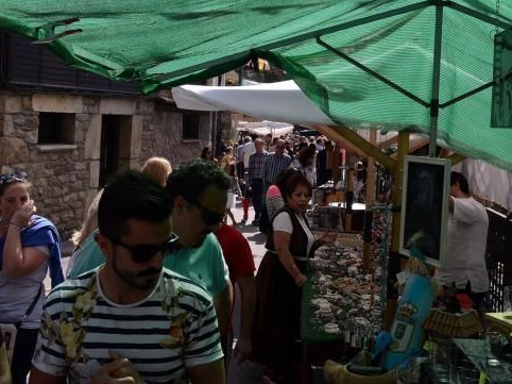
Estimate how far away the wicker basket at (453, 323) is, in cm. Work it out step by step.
Endpoints: (425, 322), (482, 326)
Physical span ~ 27.3 cm
Apparent span = sqrt((482 - 425)**2 + (326 - 322)**2) = 57 px
Focal length ~ 770 px
Distance from the camera = focal length * physical span / apparent span = 770 * 27.3 / 57 = 368.8 cm
